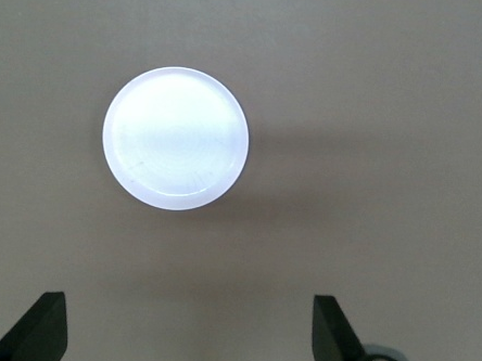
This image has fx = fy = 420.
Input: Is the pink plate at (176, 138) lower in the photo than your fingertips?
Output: no
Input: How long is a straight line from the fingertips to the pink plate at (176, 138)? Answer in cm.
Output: ~39.2 cm
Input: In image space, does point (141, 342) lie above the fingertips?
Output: no
